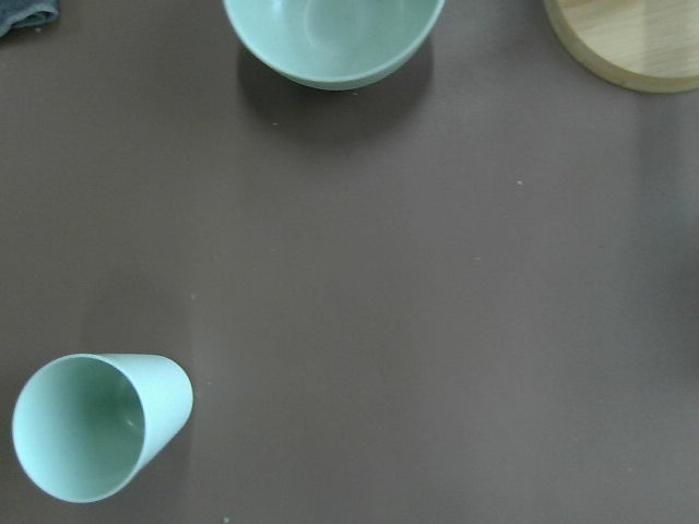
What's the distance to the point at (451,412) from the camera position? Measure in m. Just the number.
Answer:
0.327
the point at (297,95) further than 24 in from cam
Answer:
nope
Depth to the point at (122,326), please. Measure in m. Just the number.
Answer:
0.354
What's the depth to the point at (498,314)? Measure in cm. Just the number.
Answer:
32.8
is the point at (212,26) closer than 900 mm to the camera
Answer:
yep
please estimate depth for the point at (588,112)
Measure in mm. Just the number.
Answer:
331
